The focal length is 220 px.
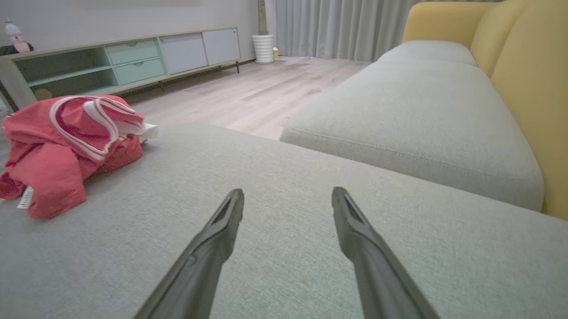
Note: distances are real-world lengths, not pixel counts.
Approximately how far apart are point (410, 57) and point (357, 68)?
5.936 ft

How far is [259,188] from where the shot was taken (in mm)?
287

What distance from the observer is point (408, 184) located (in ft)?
0.971

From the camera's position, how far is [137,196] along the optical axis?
0.941ft

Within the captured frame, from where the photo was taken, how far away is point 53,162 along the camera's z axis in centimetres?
27.4

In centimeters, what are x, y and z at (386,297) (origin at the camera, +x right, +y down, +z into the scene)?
(2.8, 3.4, 6.0)

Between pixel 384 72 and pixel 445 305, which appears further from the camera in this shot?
pixel 384 72

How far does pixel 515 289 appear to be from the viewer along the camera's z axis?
0.547ft

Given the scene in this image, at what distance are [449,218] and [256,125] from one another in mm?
1313

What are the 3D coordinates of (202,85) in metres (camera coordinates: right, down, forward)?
(-0.894, -1.004, 2.365)

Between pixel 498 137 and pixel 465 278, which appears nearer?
pixel 465 278

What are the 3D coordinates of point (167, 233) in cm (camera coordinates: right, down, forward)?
(-12.6, 6.0, 23.3)

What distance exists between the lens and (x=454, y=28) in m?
1.919

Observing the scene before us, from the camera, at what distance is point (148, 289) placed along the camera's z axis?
0.185 metres

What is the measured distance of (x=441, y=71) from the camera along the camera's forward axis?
872 mm

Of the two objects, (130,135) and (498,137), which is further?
(498,137)

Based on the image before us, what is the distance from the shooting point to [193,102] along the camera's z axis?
1.873m

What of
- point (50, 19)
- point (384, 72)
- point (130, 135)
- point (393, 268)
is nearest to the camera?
point (393, 268)

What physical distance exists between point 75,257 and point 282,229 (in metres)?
0.217

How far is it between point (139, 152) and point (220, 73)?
286.2 cm

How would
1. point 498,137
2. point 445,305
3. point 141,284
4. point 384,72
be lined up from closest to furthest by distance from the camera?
point 445,305 → point 141,284 → point 498,137 → point 384,72

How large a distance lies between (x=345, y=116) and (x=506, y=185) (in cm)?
34.2

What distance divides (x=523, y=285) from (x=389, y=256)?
0.202m
